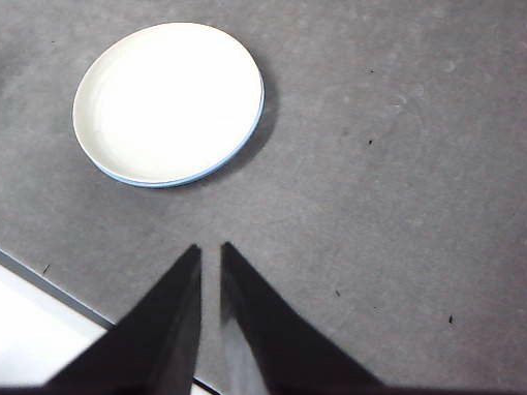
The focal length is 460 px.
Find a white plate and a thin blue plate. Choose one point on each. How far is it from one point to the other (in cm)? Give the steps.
White plate: pixel (167, 102), depth ≈ 51.2 cm
Thin blue plate: pixel (242, 137), depth ≈ 44.8 cm
Gap across the image ≈ 8.7 cm
Depth gap = 51.2 − 44.8 = 6.4 cm
Total distance = √(gap across the image² + depth gap²) = √(8.7² + 6.4²) = 10.8 cm
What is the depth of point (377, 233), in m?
0.394
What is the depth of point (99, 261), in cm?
43.8
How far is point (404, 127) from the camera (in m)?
0.441
